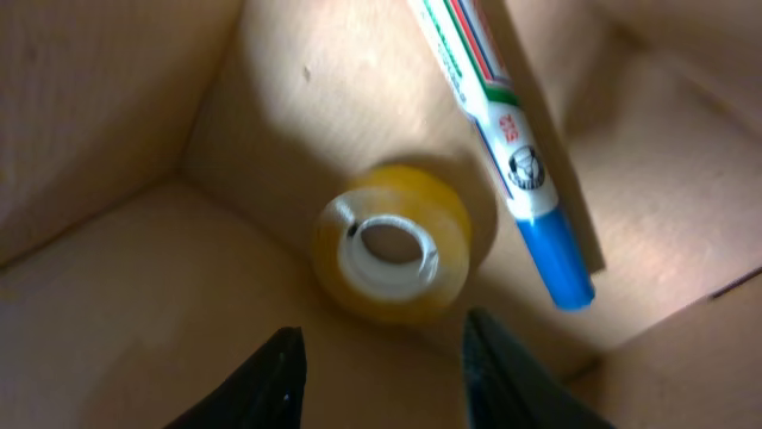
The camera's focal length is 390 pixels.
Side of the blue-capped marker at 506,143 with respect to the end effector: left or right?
Right, I think.

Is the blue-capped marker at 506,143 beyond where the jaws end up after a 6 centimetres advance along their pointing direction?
No

